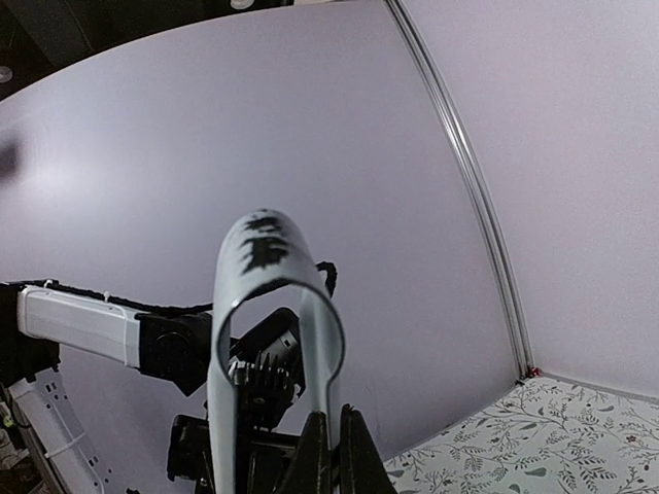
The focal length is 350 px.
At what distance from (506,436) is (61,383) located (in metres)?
0.647

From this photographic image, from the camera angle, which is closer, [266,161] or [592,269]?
[592,269]

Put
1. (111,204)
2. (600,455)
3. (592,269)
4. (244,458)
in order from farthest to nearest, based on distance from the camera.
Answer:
(111,204) → (592,269) → (600,455) → (244,458)

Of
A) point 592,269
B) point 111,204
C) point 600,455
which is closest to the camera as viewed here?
point 600,455

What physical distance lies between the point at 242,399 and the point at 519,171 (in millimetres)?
596

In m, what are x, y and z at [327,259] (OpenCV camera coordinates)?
(-0.005, 0.026, 0.622)

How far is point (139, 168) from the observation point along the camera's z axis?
0.568m

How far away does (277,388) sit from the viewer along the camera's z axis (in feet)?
0.609

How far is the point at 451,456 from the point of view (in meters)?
0.471

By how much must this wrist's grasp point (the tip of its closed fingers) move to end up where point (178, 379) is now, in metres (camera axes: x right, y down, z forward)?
(-0.136, 0.067, 0.183)

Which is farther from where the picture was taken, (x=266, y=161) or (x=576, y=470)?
(x=266, y=161)

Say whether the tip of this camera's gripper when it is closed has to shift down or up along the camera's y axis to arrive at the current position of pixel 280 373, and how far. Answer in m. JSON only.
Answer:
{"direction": "down", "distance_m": 0.019}

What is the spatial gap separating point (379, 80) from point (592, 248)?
52.7 centimetres

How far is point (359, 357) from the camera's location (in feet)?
2.013

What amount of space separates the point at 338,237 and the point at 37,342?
50.6 cm

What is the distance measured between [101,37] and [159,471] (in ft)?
7.532

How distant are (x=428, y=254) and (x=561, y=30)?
0.469 metres

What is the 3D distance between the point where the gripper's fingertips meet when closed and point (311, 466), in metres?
0.029

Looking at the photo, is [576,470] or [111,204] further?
[111,204]

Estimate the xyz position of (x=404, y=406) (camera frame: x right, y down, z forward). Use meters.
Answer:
(0.141, 0.310, 0.619)

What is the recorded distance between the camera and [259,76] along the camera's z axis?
63.1 centimetres

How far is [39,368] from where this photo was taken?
30.1 cm

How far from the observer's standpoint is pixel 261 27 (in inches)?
25.28

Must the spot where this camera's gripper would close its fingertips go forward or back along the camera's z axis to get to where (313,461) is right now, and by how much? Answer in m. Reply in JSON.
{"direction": "back", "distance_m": 0.026}

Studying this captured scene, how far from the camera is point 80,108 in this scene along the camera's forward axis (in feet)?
1.802

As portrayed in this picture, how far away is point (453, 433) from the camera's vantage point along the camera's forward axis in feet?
1.760

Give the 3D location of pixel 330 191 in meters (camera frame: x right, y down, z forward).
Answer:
(-0.001, -0.097, 0.635)
